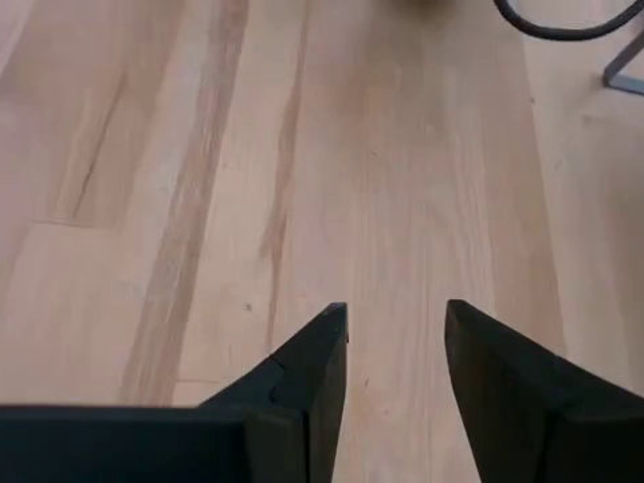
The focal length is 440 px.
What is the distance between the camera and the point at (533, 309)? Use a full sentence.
The depth of the point at (533, 309) is 0.278 meters.

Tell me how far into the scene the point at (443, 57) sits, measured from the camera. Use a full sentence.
Seen from the camera, the point at (443, 57) lies at a depth of 0.352 meters.

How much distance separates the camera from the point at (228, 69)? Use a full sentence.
The point at (228, 69) is at a depth of 0.315 meters.

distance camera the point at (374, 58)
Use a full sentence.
The point at (374, 58) has a depth from the camera of 0.340 meters.

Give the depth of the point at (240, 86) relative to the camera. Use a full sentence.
The point at (240, 86) is at a depth of 0.310 meters.

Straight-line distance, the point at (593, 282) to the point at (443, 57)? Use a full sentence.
The direct distance between the point at (593, 282) and the point at (443, 57) works out to 0.211 meters.

